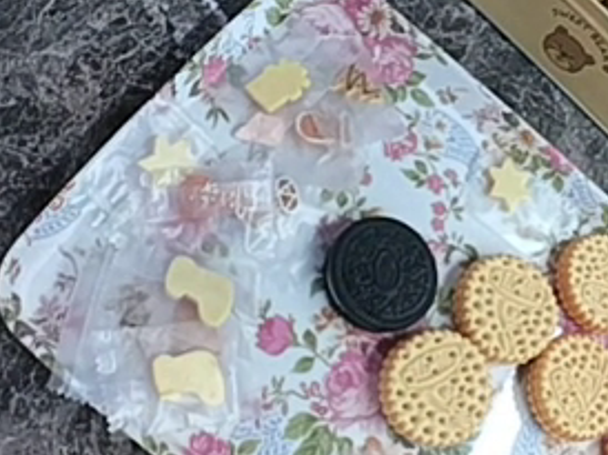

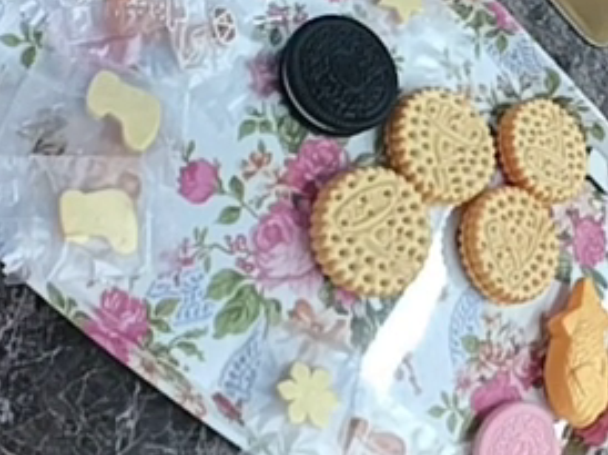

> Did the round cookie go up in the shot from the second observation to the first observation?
No.
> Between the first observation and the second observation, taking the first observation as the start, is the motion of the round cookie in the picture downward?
No.
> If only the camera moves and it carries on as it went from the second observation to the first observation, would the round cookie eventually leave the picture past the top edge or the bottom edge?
The bottom edge.
